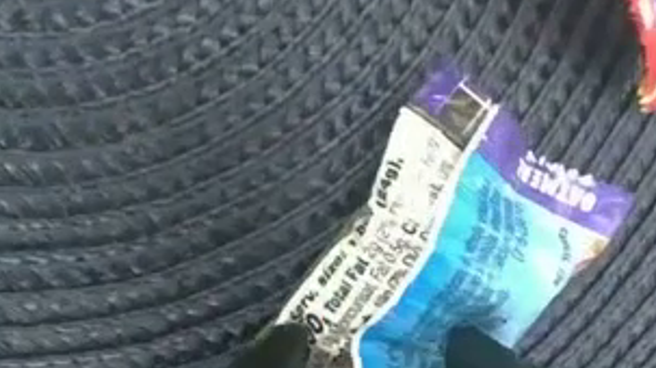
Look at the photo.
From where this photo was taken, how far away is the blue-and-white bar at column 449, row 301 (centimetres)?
Looks like 10.3 centimetres.
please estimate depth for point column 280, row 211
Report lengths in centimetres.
Its depth is about 10.6 centimetres.
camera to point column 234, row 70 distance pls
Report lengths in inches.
4.0 inches from the camera.
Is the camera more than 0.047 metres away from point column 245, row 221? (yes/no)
yes
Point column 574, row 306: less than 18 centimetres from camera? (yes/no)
yes
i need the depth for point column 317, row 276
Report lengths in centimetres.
Point column 317, row 276 sits about 10.5 centimetres away.
